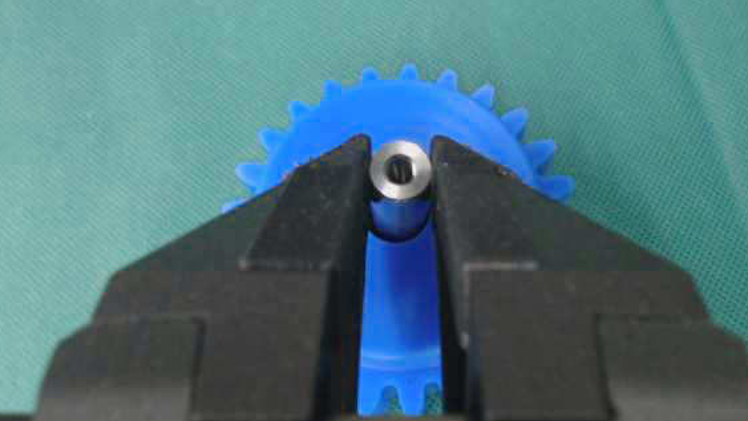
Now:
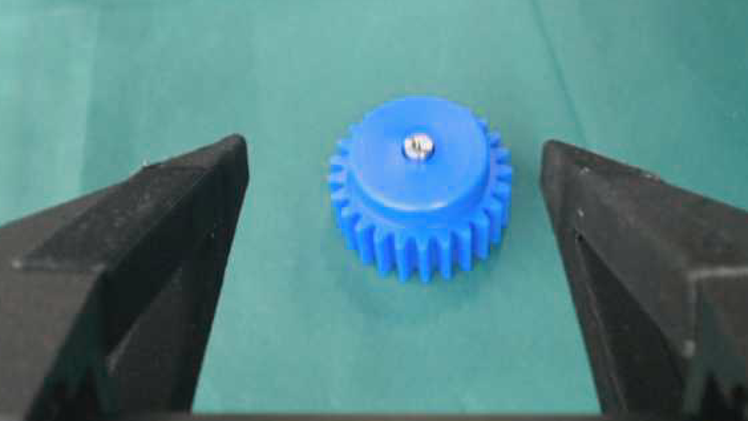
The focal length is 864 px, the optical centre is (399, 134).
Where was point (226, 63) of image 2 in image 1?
out of view
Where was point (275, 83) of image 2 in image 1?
[137, 5]
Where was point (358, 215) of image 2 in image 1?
hidden
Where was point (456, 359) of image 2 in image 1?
out of view
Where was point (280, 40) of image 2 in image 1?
out of view
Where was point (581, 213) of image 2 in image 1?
on the gripper
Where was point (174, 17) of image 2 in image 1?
out of view
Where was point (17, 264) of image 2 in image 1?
on the gripper
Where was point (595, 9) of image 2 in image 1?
out of view
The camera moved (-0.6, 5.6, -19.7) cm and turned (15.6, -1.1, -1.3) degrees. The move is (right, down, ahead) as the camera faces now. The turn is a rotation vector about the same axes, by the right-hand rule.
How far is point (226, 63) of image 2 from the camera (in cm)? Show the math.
In image 1: out of view, so can't triangulate
Depth by eye ≈ 45.5 cm
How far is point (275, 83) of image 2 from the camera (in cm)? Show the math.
In image 1: (137, 5)
Lens distortion: small
Without the rotation = (137, 5) rotated by (-15.6, 1.1, 1.3) degrees = (156, 236)
Disparity in y = 236 - 83 = 153 px
Pixels from centre = 236 - 134 = 102 px
Depth = (focal length · move down - pixels from centre · move ahead) / disparity = (864 · 5.6 - 102 · (-19.7)) / 153 = (4838.4 - (-2009.4)) / 153 = 6847.8 / 153 = 44.8 cm
